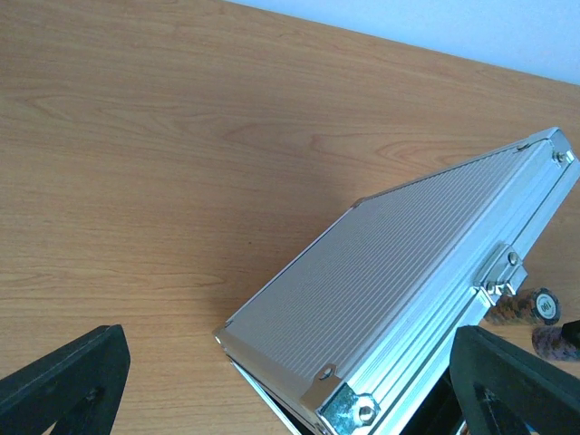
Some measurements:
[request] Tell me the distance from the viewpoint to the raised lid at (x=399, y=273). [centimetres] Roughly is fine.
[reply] 17 centimeters
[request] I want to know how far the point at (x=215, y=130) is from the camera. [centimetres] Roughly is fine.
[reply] 41 centimeters
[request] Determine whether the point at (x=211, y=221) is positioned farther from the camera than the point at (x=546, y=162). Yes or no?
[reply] yes
